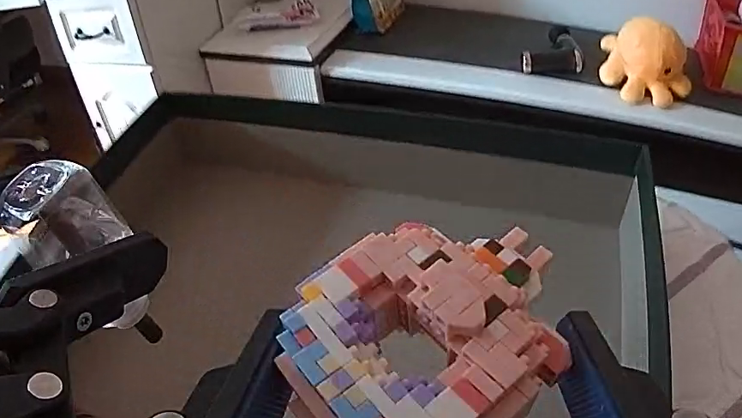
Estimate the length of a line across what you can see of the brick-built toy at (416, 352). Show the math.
True size ≈ 5.1 cm
Opposite edges: (285, 377), (549, 327)
Size in the image = √((549 - 285)² + (377 - 327)²) = 269 px
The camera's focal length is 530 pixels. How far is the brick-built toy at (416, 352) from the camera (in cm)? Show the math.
Depth = focal length · true size / size in the image = 530 · 5.1 / 269 = 10.0 cm
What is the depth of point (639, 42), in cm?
91.8
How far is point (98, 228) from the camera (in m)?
0.152
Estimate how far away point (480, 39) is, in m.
1.131
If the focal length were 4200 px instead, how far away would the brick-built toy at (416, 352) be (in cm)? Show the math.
Depth = focal length · true size / size in the image = 4200 · 5.1 / 269 = 79.6 cm
